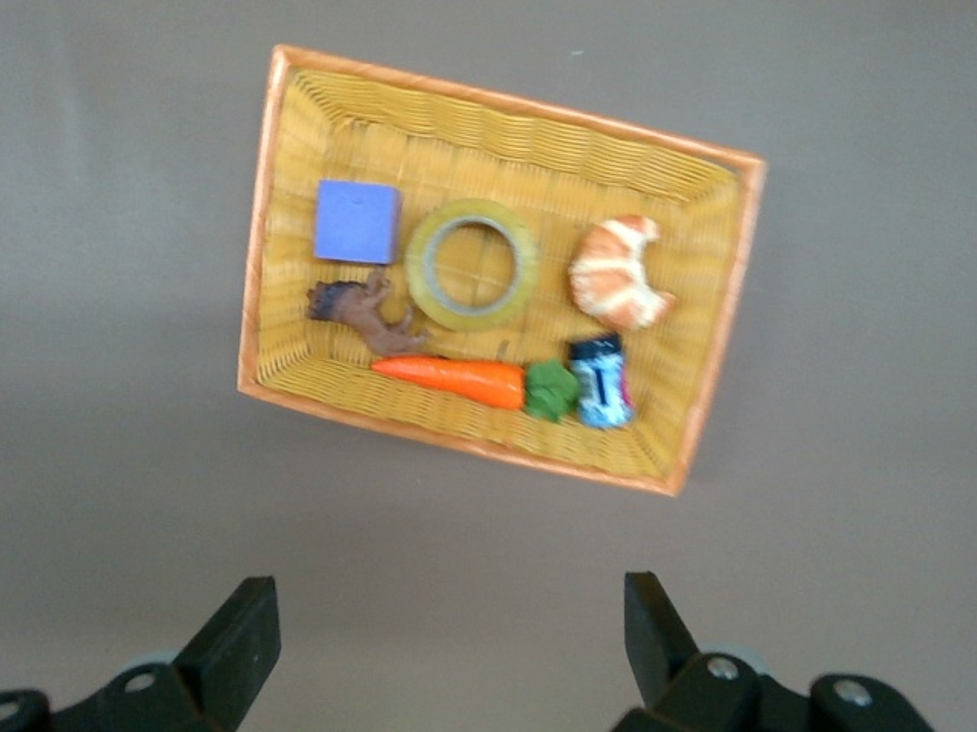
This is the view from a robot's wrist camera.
Q1. Which object is smaller, the purple block at [357, 217] or the tape, in terms of real physical size?
A1. purple block

Q2. Is the yellow wicker tray at [443, 141] thinner than 80cm in width?
A2. Yep

Q3. The brown animal toy at [351, 304] needs to end up where the carrot at [490, 382] is; how far left/right, up/down and forward/back should it go by the camera's axes? Measure in centimeters. A rough figure will do. Count right and up and forward as positive.
A3. 12, -7, 0

Q4. Relative to where the yellow wicker tray at [443, 141] is in the frame, is the brown animal toy up or down?
A4. down

Q5. What displacement of the tape at [466, 212], in camera-frame left/right, up/down and forward/back, would make it coincide with the carrot at [490, 382]? Measure in centimeters. A rough figure will do. Use signs: + is right and up and forward.
A5. 2, -14, 3

Q6. To get to the purple block at [357, 217], what vertical direction in the photo does the carrot need to move in?
A6. up

